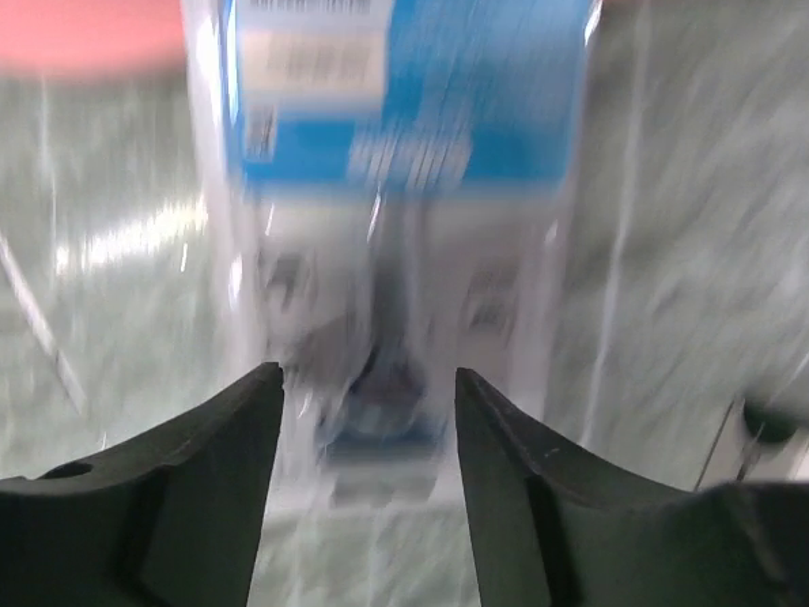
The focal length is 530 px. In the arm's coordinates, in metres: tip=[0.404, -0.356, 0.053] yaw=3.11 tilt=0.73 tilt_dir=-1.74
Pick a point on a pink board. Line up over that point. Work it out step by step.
Pink board: pixel (67, 26)
Where the gripper would land: (360, 351)
Offset right in the image ≈ -0.074 m
Offset up in the image ≈ 0.089 m
Image right, in the arm's axes = (cos(yaw), sin(yaw)) = (cos(3.11), sin(3.11)) = (-1.000, 0.032)
Image up, in the arm's axes = (-sin(yaw), cos(yaw)) = (-0.032, -1.000)
Move = offset right × image right + offset up × image up = -0.074 × (-1.000, 0.032) + 0.089 × (-0.032, -1.000) = (0.071, -0.091) m
Target = tip + move = (0.404, -0.356) + (0.071, -0.091) = (0.475, -0.447) m
Distance to move = √(0.071² + (-0.091)²) = 0.115 m
Lined up to begin with (within 0.02 m)? 0.115 ≥ 0.02, so no
